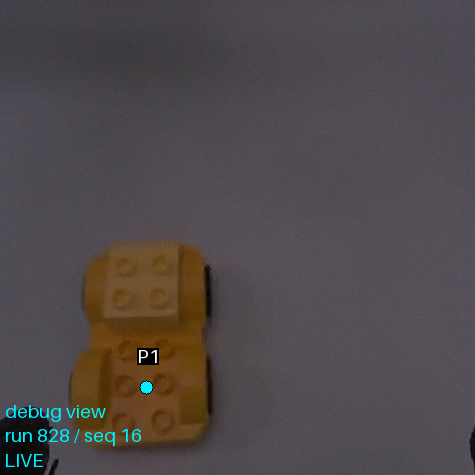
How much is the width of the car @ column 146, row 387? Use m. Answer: 0.053 m
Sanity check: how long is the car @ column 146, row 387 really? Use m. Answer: 0.088 m
